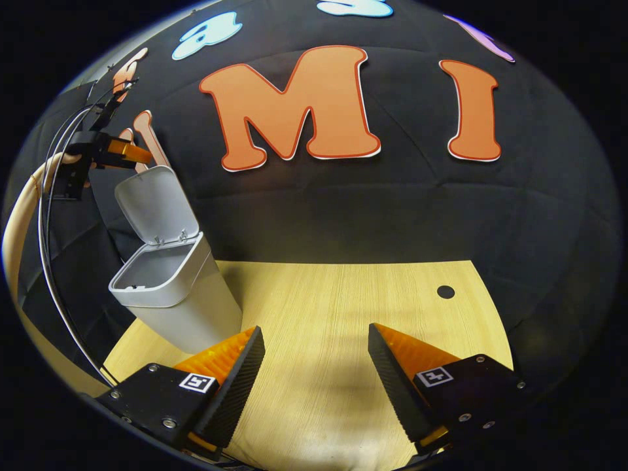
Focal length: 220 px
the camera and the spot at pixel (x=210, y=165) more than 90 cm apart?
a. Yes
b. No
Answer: b
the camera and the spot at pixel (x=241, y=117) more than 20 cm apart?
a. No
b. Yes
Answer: b
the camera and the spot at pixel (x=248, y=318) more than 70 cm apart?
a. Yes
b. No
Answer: b
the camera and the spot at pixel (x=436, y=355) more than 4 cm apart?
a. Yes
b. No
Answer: a
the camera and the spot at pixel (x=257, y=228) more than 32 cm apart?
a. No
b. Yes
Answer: b
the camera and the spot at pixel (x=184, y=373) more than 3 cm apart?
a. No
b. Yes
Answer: b
